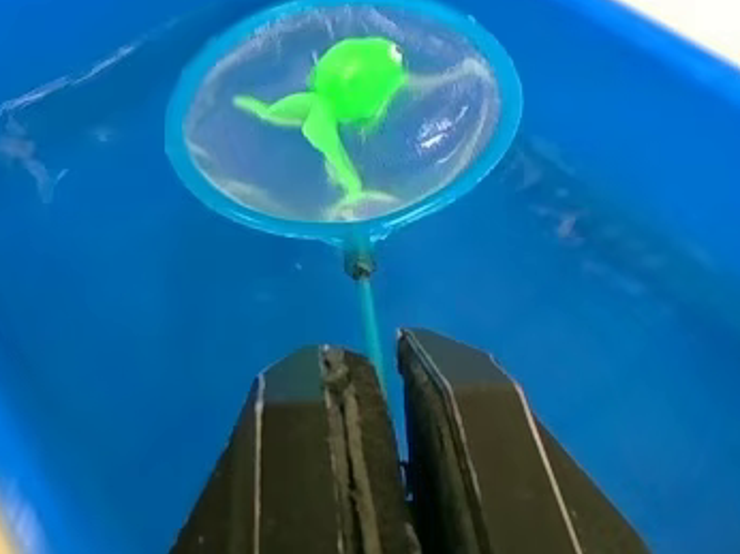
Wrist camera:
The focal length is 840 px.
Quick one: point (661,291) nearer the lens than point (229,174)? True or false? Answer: False.
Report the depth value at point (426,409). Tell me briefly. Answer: From the viewpoint of this photo, point (426,409) is 7 cm away.
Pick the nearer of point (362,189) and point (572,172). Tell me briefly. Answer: Of point (362,189) and point (572,172), the one in front from the camera's view is point (362,189).
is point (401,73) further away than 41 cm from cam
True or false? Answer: False.
